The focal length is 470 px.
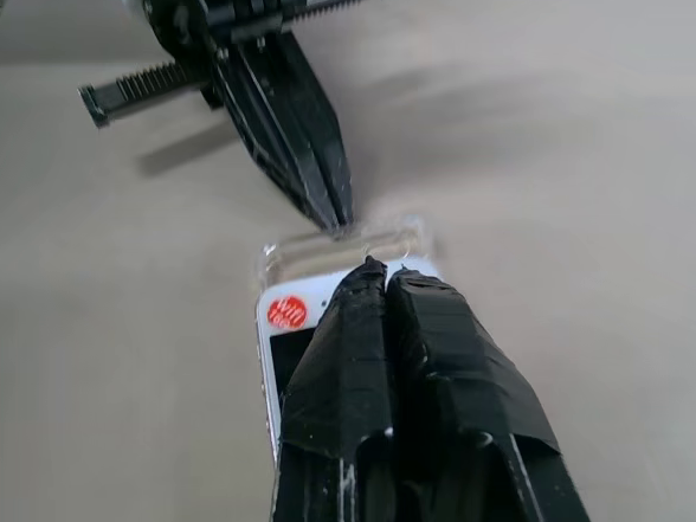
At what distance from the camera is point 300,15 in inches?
6.14

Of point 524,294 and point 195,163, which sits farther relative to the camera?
point 195,163

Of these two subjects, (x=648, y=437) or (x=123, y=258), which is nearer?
(x=648, y=437)

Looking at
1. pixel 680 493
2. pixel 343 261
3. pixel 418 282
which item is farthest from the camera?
pixel 343 261

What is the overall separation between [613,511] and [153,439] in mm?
120

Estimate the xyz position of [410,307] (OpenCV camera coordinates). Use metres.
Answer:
(0.010, 0.007, 0.073)

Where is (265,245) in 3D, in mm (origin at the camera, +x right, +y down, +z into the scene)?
(-28, -5, 160)

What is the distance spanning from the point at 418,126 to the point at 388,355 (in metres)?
0.13

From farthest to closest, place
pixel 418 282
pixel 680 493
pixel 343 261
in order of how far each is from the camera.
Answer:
pixel 343 261 > pixel 680 493 > pixel 418 282

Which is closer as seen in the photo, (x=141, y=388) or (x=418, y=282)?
(x=418, y=282)

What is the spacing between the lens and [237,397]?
136 millimetres

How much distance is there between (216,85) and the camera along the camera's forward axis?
170 mm

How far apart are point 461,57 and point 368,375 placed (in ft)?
0.59

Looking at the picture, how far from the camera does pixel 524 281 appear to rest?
145 millimetres

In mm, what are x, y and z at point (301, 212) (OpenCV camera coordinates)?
(-17, -17, 165)

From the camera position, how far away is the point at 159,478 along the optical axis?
12.5cm

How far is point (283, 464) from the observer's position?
0.185ft

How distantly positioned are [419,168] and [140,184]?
0.11 meters

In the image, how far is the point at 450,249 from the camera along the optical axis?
152mm

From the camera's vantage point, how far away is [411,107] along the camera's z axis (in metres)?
0.19

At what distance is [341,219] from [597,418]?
93 millimetres

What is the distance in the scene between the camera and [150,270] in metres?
0.16

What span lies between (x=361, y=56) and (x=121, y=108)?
10.2 cm
